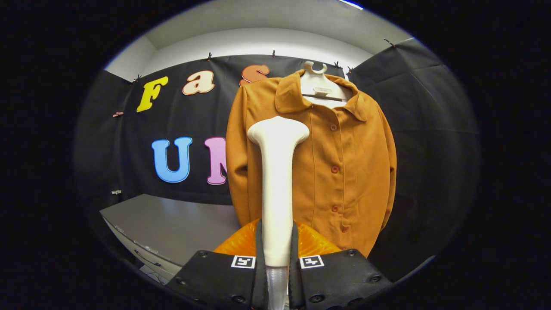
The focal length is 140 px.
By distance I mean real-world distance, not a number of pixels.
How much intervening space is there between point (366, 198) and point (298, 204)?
0.578 feet

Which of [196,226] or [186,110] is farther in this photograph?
[186,110]

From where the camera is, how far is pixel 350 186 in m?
0.283

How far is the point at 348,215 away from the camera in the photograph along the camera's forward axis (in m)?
0.278

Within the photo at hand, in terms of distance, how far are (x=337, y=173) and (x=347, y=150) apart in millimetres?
65

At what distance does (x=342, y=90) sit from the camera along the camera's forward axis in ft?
1.022

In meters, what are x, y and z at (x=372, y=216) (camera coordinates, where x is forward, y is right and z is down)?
(0.280, 0.246, 0.168)

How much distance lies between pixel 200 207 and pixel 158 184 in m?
0.619

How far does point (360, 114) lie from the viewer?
291 mm

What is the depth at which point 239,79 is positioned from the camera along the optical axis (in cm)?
77.9

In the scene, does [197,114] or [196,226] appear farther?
[197,114]

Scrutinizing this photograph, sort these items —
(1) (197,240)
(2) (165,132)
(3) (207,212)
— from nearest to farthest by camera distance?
(1) (197,240), (3) (207,212), (2) (165,132)

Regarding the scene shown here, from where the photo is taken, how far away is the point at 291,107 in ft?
0.904

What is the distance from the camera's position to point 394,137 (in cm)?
59.5

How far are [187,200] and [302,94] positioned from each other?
89.4 cm

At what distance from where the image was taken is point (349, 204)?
28.0 cm

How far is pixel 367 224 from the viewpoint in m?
0.276

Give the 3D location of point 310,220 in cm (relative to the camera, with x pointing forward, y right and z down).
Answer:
(27.1, 6.8, 14.6)

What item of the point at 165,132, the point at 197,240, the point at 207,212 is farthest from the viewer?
the point at 165,132

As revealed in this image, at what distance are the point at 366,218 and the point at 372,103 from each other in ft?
1.208

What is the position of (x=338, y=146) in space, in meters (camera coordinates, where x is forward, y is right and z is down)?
(0.286, 0.131, -0.035)

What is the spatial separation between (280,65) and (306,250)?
3.848 feet

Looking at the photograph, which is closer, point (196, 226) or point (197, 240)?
point (197, 240)
